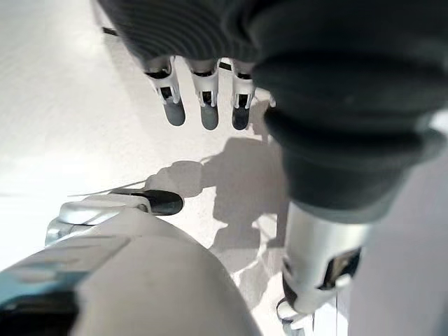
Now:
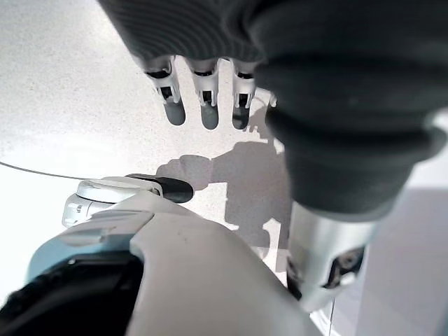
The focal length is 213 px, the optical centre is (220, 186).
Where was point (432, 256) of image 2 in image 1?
[430, 245]
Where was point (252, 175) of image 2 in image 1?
[242, 177]
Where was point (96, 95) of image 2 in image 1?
[72, 112]
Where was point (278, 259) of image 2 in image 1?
[276, 258]
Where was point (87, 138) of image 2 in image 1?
[66, 157]
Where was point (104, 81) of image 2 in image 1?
[79, 96]
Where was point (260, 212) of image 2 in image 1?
[254, 213]
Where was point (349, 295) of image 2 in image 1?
[351, 291]
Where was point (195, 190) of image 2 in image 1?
[187, 197]
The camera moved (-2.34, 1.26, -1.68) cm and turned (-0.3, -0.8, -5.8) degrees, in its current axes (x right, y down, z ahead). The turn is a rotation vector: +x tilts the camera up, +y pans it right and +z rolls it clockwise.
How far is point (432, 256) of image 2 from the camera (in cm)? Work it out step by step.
In image 1: (430, 245)
Lens distortion: small
With the camera's turn undone = (430, 245) rotated by (0.3, 0.8, 5.8) degrees = (428, 266)
Parallax in y = 266 − 256 = 10 px
Pixels from centre = 266 − 186 = 80 px
Depth = (focal length × move down − pixels from centre × move ahead) ÷ parallax = (213 × 1.26 − 80 × (-1.68)) ÷ 10 = (268.38 − (-134.4)) ÷ 10 = 402.78 ÷ 10 = 40.3 cm
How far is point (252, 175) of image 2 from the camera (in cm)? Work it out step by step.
In image 1: (242, 177)
Lens distortion: small
With the camera's turn undone = (242, 177) rotated by (0.3, 0.8, 5.8) degrees = (246, 178)
Parallax in x = 246 − 252 = -6 px, too small to triangulate
Estimated depth ≈ 75.6 cm
